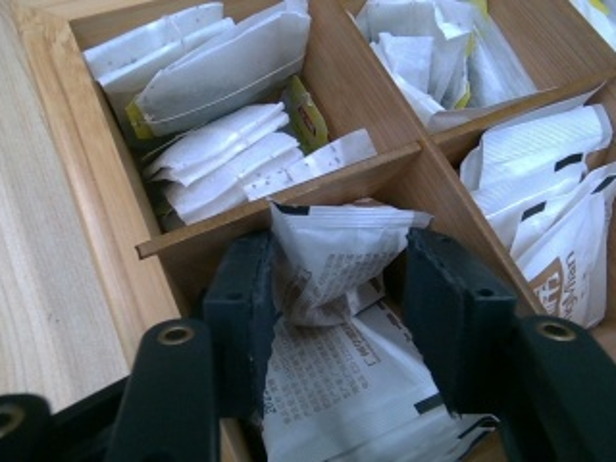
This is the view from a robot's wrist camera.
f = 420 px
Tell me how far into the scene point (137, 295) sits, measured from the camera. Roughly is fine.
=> 8cm.
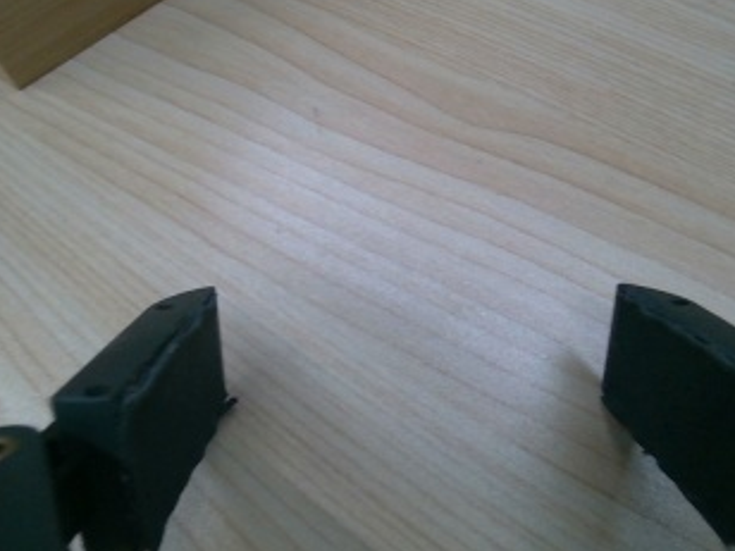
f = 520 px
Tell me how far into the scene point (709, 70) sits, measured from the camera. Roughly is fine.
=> 15cm.
